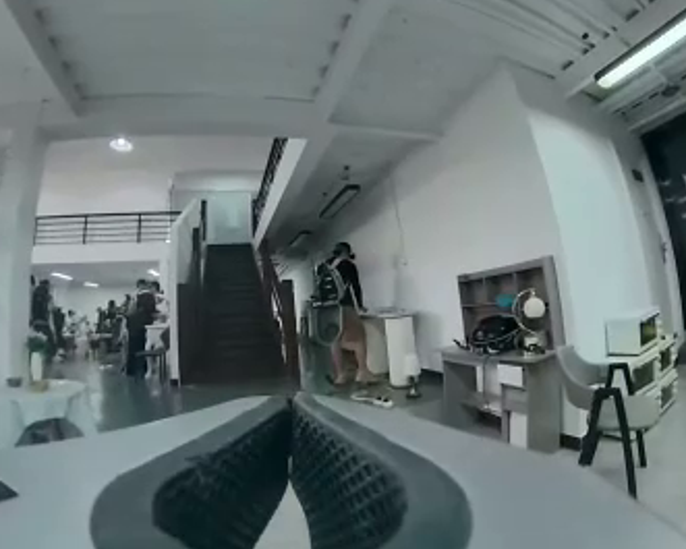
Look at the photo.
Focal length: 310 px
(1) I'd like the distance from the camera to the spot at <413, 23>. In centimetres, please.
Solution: roughly 188.1 centimetres
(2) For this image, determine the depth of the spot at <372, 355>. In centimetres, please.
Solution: roughly 410.8 centimetres
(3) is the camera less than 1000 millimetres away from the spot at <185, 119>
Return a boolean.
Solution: false
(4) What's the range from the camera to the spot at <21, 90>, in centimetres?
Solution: roughly 154.0 centimetres
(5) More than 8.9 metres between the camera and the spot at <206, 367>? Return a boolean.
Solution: false
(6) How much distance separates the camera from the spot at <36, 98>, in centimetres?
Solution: roughly 169.8 centimetres
